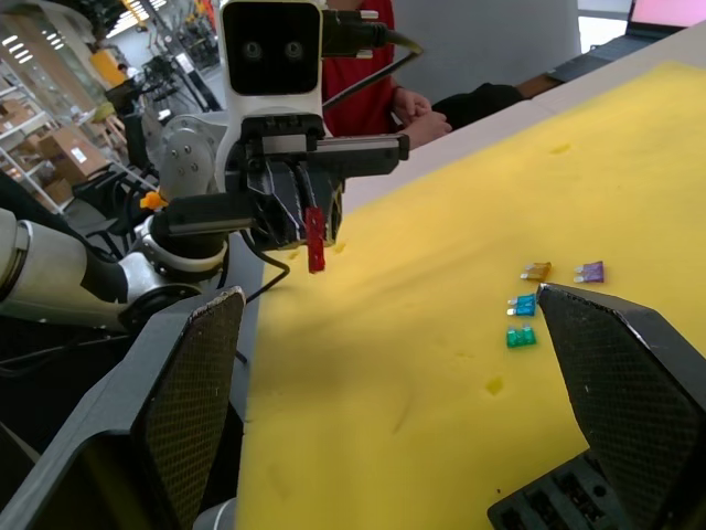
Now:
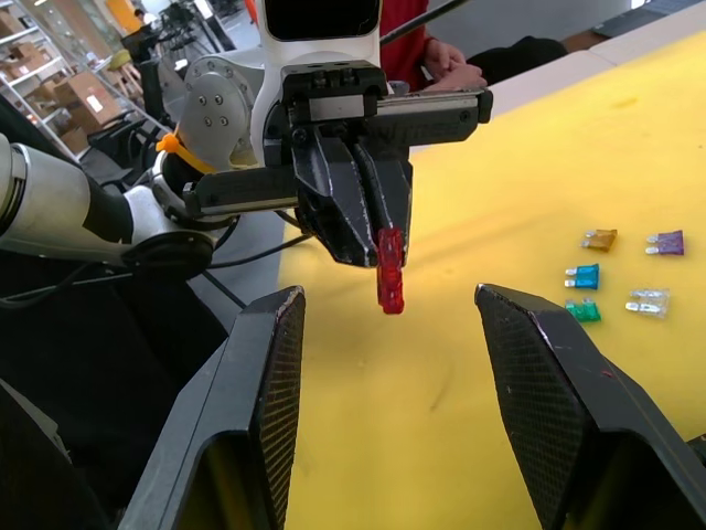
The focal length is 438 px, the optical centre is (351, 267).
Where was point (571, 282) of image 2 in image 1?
[513, 310]
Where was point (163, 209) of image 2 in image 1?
[154, 266]
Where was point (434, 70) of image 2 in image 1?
[402, 115]
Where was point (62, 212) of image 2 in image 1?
[60, 274]
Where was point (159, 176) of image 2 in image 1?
[147, 236]
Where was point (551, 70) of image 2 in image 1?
[500, 118]
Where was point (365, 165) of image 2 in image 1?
moved
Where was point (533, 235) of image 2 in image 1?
[481, 270]
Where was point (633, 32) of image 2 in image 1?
[569, 84]
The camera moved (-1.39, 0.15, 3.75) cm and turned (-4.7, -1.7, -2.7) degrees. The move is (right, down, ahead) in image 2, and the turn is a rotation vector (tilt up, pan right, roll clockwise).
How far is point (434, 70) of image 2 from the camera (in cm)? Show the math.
Same point in image 1: (402, 115)
Lens distortion: small
Corrected for the turn = (402, 115) rotated by (4.7, 1.7, 2.7) degrees = (425, 76)
Shift in x = 425 - 434 = -9 px, too small to triangulate
Depth by eye ≈ 99.7 cm
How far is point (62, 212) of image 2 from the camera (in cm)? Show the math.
Same point in image 1: (60, 274)
Lens distortion: small
Corrected for the turn = (60, 274) rotated by (4.7, 1.7, 2.7) degrees = (78, 225)
Shift in x = 78 - 62 = 16 px
Pixels from centre = 78 - 351 = -273 px
Depth = (focal length × move right - pixels from centre × move ahead) / shift = (438 × (-1.39) - (-273) × 3.75) / 16 = (-608.82 - (-1023.75)) / 16 = 414.93 / 16 = 25.9 cm
